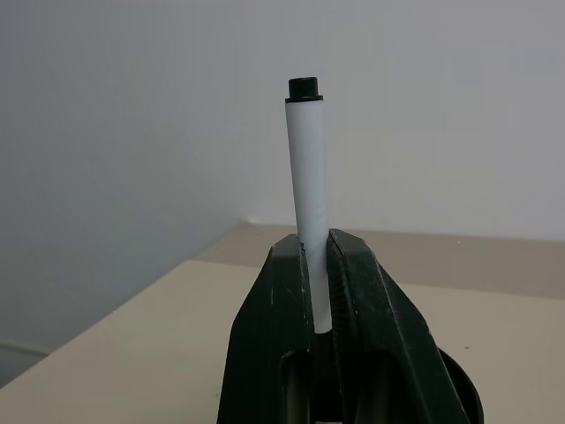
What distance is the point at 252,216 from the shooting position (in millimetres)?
665

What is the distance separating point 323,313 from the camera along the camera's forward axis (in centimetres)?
9.8

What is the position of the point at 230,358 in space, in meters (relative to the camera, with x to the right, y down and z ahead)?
(-0.009, 0.025, 0.060)

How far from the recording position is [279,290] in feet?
0.228

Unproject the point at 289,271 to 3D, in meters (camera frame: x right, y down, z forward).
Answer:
(0.002, 0.012, 0.075)

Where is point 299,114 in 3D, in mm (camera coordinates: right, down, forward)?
(4, -25, 85)

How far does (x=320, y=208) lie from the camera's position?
0.091 meters

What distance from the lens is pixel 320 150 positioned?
0.088 m

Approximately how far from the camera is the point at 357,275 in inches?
2.79

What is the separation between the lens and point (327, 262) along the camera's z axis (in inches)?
3.59

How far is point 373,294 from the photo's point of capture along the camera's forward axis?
0.218 feet

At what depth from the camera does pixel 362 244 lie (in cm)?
8.4
